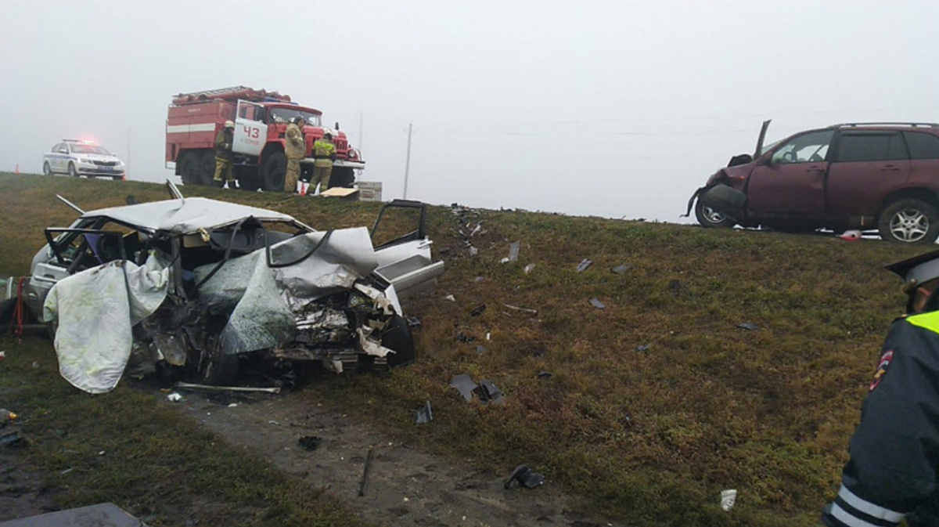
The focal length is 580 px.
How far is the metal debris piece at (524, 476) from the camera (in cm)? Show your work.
Opposite edges: (504, 480), (544, 481)
True size ≈ 25.0 cm
Apparent size = √((544 - 504)² + (481 - 480)²) = 40 px
Distance from the camera = focal length × true size / apparent size = 580 × 25.0 / 40 = 362.5 cm
